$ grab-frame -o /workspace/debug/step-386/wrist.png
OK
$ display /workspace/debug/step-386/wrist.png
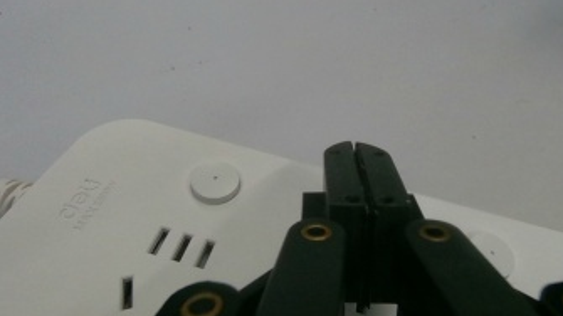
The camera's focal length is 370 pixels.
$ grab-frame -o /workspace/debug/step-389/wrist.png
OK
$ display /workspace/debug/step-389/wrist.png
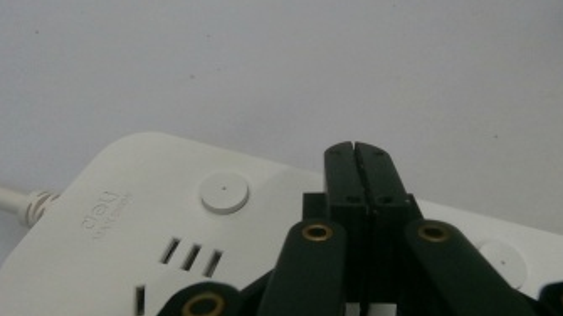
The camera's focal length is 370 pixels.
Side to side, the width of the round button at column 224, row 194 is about 1.4 centimeters.
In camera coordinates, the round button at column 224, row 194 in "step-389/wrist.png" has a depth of 11.0 centimeters.
